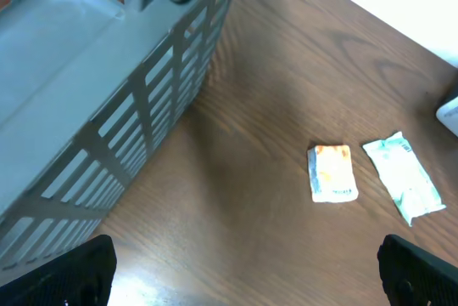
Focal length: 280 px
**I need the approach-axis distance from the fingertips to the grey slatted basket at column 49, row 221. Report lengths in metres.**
0.051 meters

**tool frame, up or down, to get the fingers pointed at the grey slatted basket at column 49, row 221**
down

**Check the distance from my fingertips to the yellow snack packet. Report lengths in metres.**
0.292 meters

